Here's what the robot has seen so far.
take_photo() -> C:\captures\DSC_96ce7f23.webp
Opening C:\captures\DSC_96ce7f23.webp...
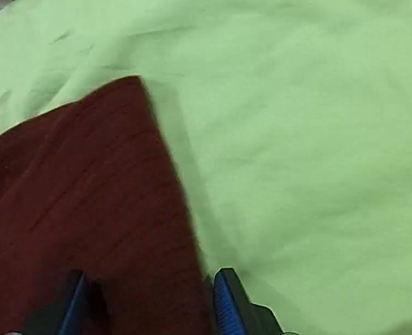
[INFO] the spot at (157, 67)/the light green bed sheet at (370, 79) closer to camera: the light green bed sheet at (370, 79)
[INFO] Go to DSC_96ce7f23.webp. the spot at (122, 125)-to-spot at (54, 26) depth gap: 7 cm
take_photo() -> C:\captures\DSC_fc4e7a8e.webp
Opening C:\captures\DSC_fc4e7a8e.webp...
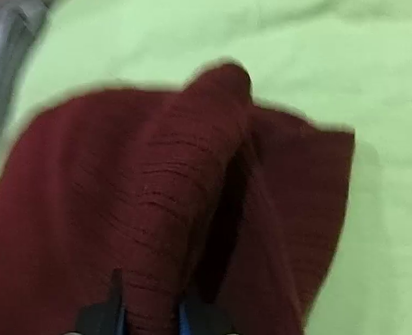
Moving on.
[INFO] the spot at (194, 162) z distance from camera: 11 cm
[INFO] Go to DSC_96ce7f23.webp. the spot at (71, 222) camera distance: 14 cm
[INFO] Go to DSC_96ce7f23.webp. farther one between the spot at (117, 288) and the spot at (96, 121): the spot at (96, 121)
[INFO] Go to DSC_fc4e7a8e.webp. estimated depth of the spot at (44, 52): 43 cm
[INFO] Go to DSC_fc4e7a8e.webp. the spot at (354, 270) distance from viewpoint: 14 cm
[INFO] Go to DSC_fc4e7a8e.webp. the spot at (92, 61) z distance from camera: 33 cm
